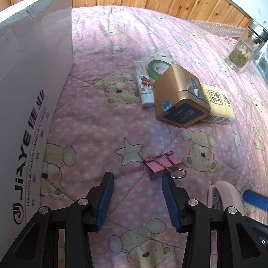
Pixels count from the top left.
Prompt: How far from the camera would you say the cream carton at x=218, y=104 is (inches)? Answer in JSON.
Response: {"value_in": 6.3}

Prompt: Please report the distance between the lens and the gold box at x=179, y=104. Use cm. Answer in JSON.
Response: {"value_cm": 12.1}

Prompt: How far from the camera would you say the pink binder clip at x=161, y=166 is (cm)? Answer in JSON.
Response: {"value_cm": 13.0}

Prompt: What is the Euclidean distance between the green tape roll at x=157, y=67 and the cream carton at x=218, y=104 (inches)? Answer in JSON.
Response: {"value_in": 4.2}

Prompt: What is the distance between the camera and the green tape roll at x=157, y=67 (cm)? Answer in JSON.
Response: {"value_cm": 19.4}

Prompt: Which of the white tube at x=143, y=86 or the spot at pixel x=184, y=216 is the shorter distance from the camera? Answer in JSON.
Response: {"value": "spot at pixel x=184, y=216"}

